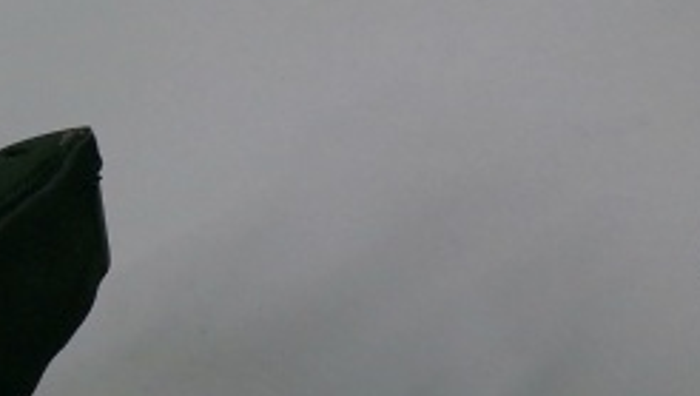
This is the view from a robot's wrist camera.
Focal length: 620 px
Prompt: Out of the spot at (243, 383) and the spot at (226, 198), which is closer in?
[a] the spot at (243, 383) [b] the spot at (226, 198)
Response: [a]

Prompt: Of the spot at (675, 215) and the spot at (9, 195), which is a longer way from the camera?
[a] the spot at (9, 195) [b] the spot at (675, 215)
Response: [b]

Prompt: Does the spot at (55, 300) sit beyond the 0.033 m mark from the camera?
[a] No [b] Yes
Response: [b]

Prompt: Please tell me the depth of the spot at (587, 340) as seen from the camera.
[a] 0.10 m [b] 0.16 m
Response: [b]

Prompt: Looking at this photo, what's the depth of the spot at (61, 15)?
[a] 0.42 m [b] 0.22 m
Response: [b]

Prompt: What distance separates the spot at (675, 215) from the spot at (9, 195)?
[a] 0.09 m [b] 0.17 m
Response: [b]

